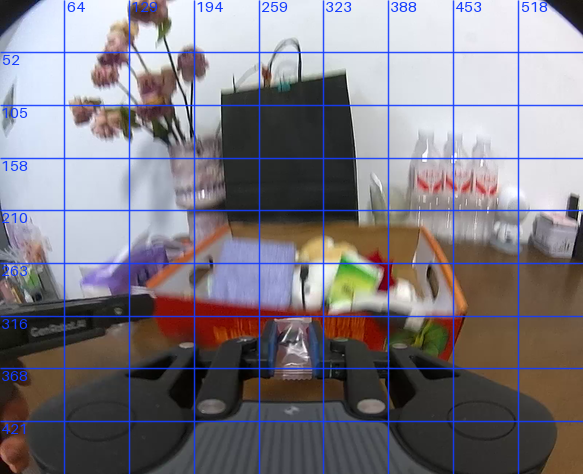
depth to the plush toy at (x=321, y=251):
14.8 inches
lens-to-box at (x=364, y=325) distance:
8.5 inches
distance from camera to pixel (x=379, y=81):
17.5 inches
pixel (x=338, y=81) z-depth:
14.7 inches
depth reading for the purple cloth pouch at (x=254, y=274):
13.1 inches
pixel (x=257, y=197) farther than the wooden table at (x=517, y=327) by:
10.4 inches
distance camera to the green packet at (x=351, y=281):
11.6 inches
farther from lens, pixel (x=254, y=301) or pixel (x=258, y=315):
pixel (x=254, y=301)
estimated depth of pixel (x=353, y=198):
17.9 inches
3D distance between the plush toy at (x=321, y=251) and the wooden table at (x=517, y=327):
11.5 inches
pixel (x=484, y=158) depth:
16.2 inches
